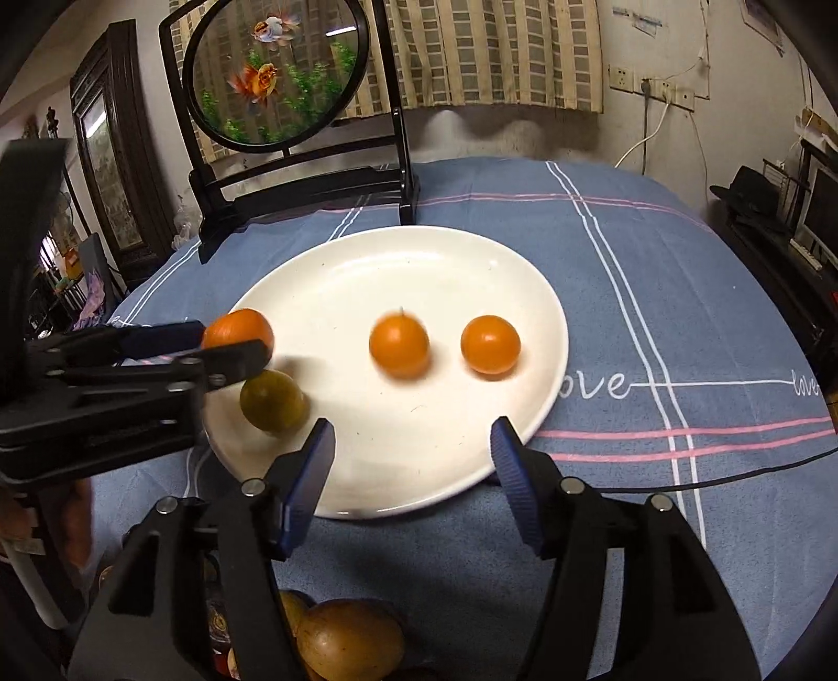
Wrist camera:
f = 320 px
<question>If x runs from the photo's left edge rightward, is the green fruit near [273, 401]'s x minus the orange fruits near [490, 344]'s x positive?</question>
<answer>no</answer>
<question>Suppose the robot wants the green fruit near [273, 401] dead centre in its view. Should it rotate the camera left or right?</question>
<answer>left</answer>
